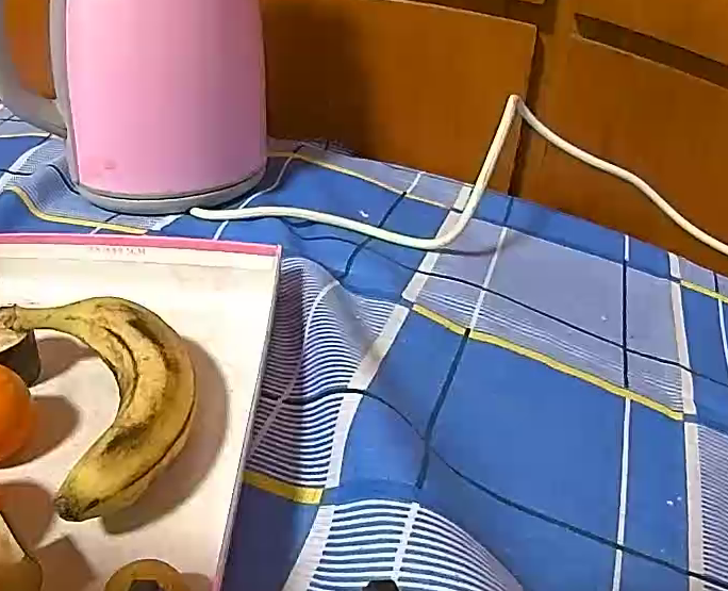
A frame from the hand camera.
Give the depth of the spot at pixel column 218, row 453 relative to the camera.
A: 391 mm
B: 244 mm
C: 153 mm
B
Pick the farther one: the spot at pixel column 547, row 331 or the spot at pixel column 693, row 534.
A: the spot at pixel column 693, row 534
B: the spot at pixel column 547, row 331
B
From this vantage point, how far off is the spot at pixel column 331, row 405?
A: 257 mm
B: 483 mm
A
I need the actual distance from the spot at pixel column 329, row 110 to the spot at pixel column 34, row 470, not the on-screen one.
A: 191 mm
B: 418 mm
B
Is the spot at pixel column 34, row 470 at less than 300 mm from the camera?
A: No
B: Yes
B
closest to cam between the spot at pixel column 329, row 110 and the spot at pixel column 287, row 534?
A: the spot at pixel column 287, row 534
B: the spot at pixel column 329, row 110
A
Can you measure the spot at pixel column 693, row 534 to the spot at pixel column 547, row 331?
A: 77 mm
B: 145 mm
B
Estimate how far the spot at pixel column 287, row 534 lies from the spot at pixel column 218, row 453 in the physical scene.
A: 90 mm
B: 46 mm
B
